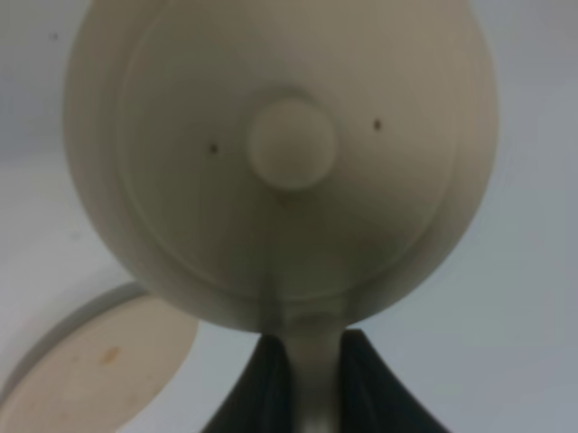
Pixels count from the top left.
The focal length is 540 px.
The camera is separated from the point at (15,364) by 9in.
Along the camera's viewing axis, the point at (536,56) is 11in out.
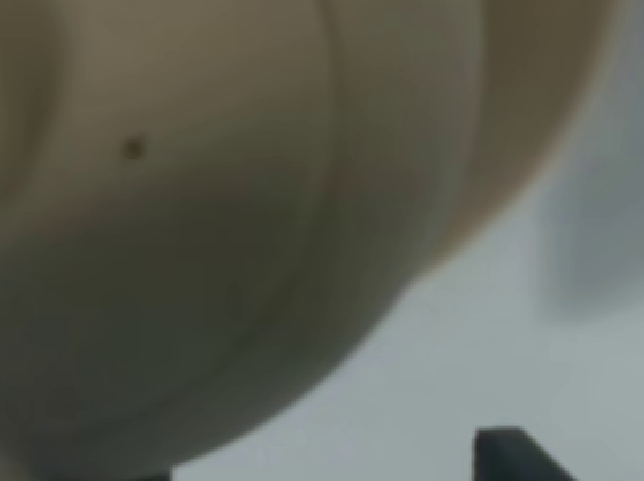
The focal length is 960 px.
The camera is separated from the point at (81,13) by 3in.
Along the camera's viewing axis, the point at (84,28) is 3in out.
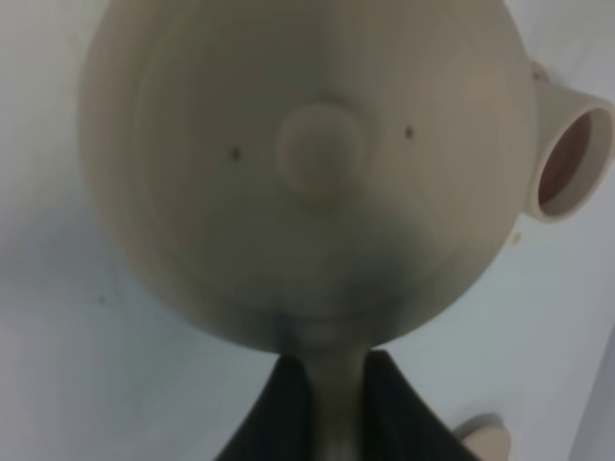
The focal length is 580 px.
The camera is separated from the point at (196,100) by 6in.
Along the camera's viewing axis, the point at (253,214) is 6in out.
